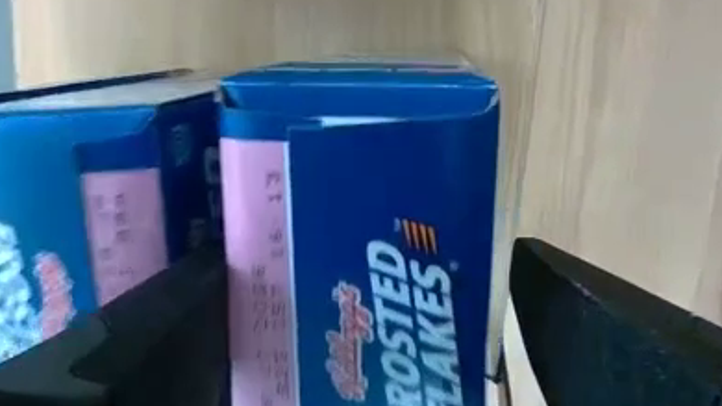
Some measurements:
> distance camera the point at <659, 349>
6.9 centimetres
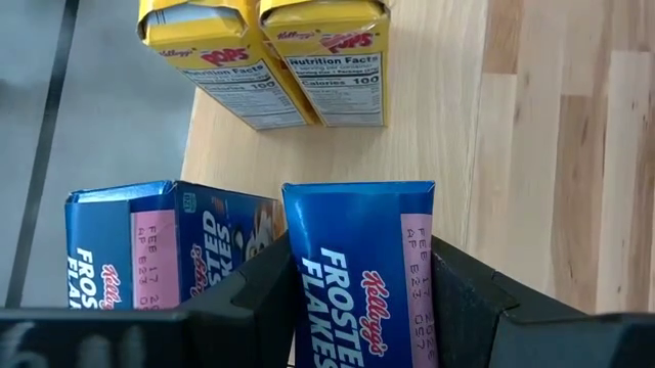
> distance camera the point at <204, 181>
23.2 centimetres
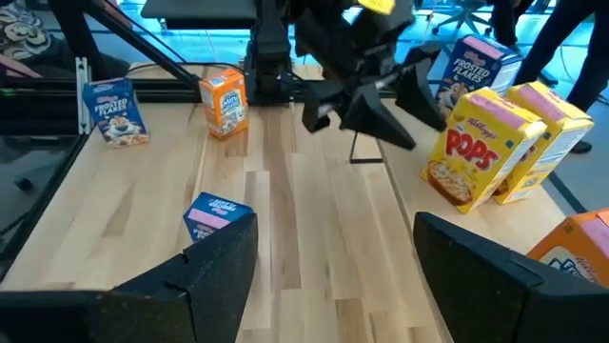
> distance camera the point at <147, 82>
72.8 centimetres
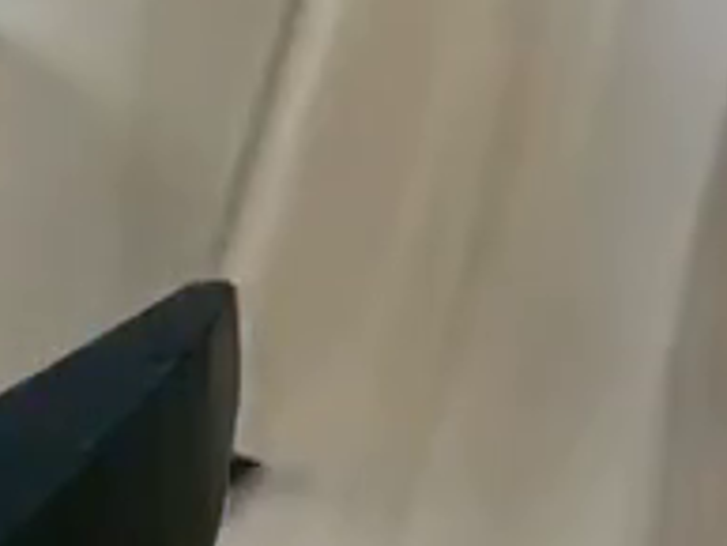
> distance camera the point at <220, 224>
26.7 centimetres
